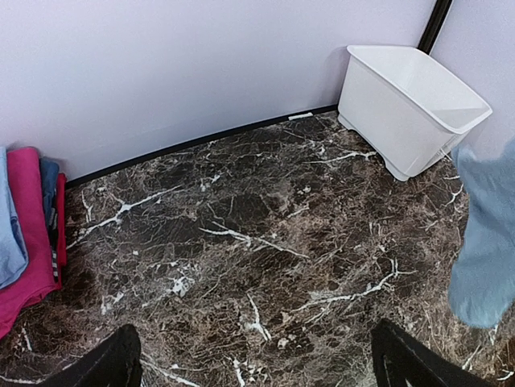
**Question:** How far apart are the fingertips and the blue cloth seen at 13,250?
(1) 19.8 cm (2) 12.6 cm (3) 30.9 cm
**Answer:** 3

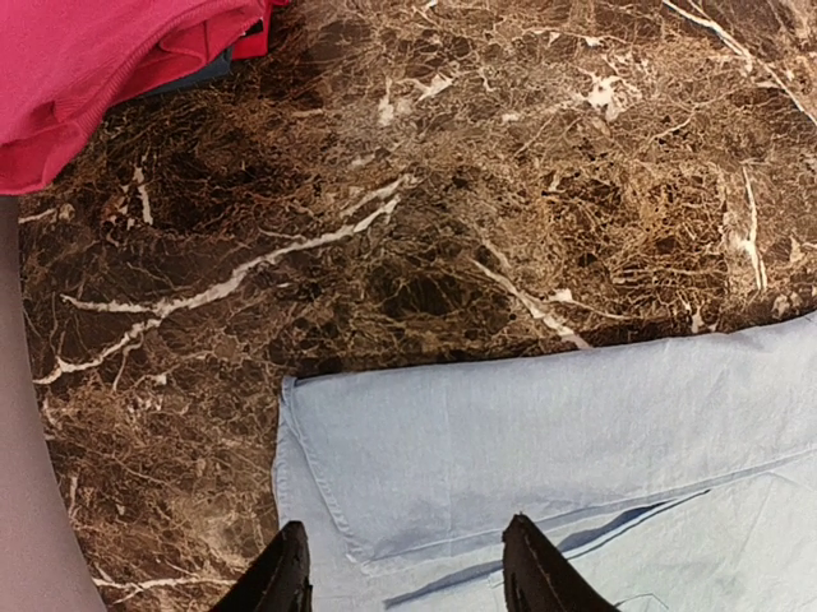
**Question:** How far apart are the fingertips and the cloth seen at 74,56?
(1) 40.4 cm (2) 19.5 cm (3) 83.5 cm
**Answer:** 2

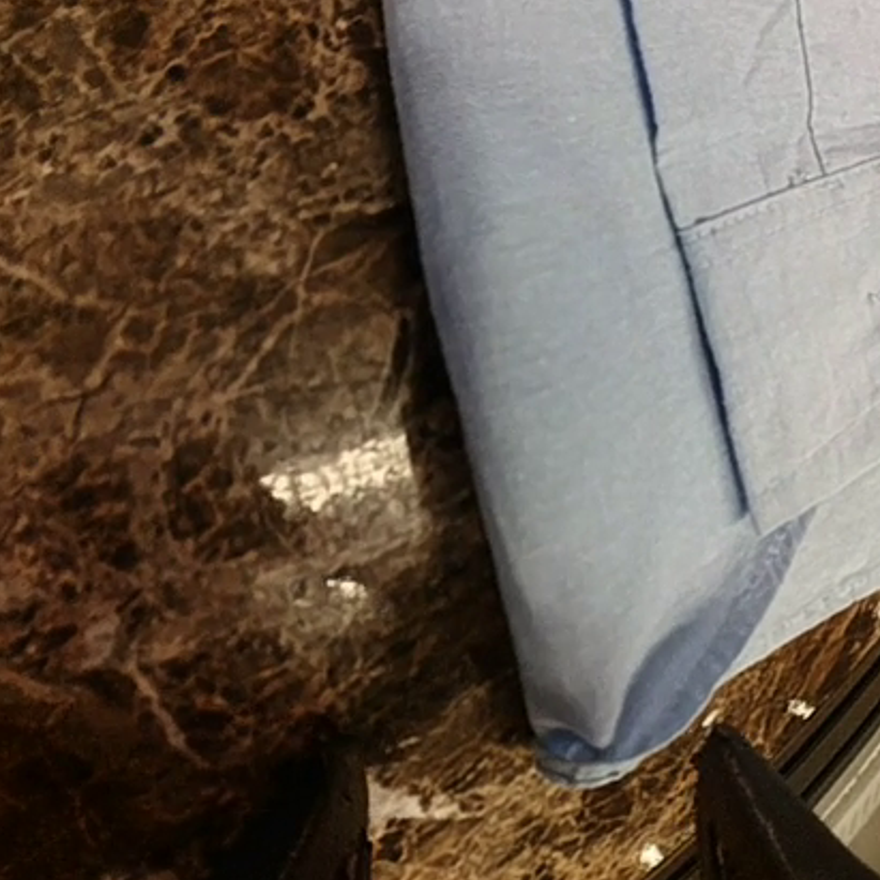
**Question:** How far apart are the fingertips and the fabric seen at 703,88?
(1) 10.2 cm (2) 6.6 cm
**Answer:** 1

